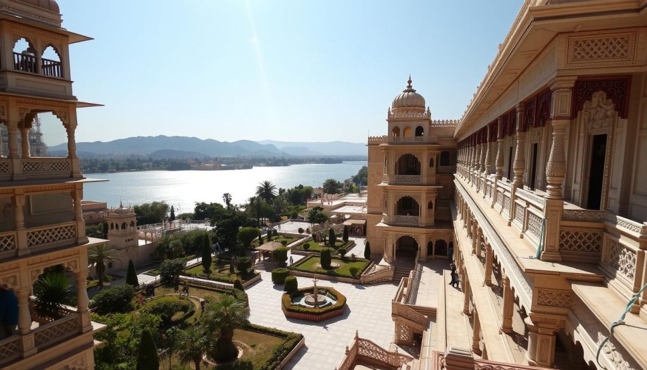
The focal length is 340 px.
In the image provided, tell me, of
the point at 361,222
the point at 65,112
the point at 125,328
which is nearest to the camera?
the point at 65,112

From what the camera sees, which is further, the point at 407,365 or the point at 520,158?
the point at 407,365

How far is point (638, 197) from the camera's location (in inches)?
193

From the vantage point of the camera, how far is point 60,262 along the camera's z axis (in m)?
8.15

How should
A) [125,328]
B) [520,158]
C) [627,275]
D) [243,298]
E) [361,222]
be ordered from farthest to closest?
[361,222], [243,298], [125,328], [520,158], [627,275]

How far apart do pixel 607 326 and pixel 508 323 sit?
3.83m

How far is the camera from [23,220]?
292 inches

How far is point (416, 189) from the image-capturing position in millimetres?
23922

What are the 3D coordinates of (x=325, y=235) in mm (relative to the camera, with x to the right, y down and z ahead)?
(151, 4833, 32750)

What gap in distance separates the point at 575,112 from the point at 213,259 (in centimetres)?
2853

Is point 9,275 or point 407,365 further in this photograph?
point 407,365

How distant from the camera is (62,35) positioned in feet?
27.1

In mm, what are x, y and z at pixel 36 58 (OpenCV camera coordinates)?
(-6607, -2914, 7898)

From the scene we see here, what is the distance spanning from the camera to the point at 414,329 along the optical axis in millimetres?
14625

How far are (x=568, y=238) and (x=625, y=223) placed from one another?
2.77 ft

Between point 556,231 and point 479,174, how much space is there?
7.64 m

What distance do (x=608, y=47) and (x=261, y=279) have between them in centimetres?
2292

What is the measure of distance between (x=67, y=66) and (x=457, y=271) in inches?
696

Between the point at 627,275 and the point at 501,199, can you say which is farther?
the point at 501,199

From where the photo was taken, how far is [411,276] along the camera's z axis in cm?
1875

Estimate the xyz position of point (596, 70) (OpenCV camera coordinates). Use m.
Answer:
(3.71, -1.55, 4.64)

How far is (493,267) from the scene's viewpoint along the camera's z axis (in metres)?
11.6

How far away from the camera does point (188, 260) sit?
1128 inches
